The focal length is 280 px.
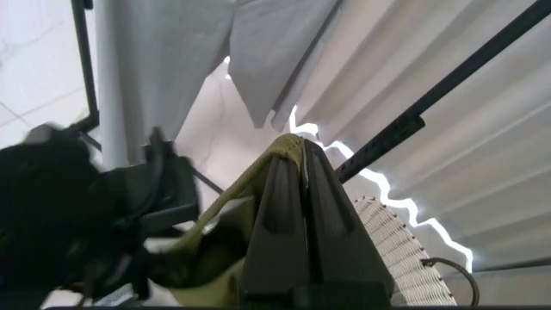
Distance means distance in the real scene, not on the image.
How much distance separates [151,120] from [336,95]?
811mm

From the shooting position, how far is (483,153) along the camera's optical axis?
105.6cm

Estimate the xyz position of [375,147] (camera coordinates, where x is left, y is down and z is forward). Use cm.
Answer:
(-19.2, -1.4, 51.8)

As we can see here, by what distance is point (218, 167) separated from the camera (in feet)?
3.635

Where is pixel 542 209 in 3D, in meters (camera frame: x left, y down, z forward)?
(-1.048, 0.210, 1.065)

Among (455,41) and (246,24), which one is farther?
(455,41)

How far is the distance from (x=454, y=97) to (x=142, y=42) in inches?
40.39

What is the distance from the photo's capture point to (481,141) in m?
1.031

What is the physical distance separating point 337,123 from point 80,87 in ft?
3.462

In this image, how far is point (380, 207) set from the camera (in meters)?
0.744

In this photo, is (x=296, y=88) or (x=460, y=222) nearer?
(x=296, y=88)

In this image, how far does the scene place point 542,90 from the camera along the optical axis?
85.4cm

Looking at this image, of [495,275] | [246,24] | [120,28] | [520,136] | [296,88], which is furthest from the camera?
[495,275]

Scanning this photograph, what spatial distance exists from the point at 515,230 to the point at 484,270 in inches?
9.30

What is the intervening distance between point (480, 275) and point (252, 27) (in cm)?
138.3

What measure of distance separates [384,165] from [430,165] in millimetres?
208

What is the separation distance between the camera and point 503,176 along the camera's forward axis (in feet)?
3.487

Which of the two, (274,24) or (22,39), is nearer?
(274,24)

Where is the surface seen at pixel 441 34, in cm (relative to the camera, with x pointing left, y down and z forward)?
(-55.2, -39.5, 90.1)

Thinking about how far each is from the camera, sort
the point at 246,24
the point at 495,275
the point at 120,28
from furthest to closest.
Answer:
the point at 495,275 → the point at 246,24 → the point at 120,28

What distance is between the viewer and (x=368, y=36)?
1.007 metres

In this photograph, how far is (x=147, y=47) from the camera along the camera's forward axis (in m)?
0.517

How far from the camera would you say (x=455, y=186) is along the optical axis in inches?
47.28
